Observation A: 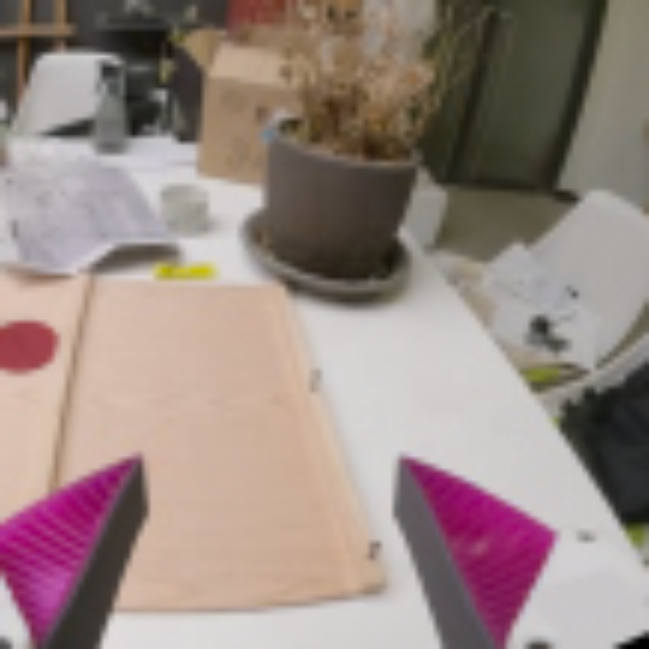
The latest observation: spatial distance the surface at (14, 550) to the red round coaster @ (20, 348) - 0.5 m
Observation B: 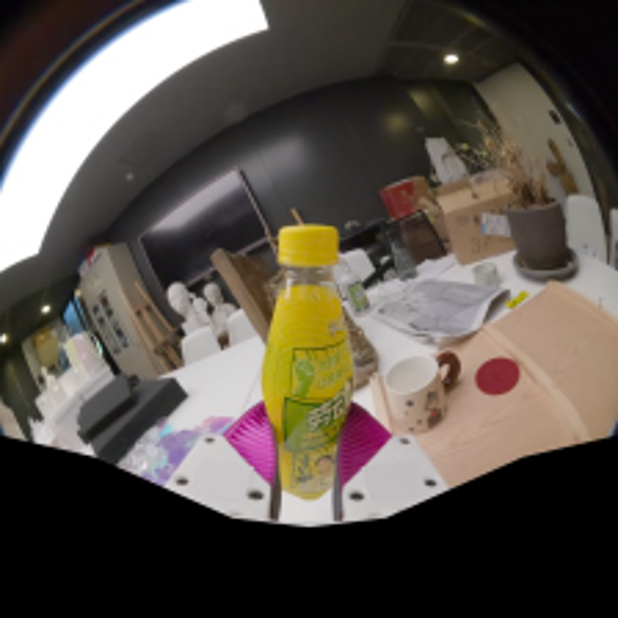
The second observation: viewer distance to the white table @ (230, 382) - 0.8 m
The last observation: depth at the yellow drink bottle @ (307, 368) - 0.1 m
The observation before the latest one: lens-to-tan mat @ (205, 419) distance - 0.5 m
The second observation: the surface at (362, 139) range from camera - 2.1 m
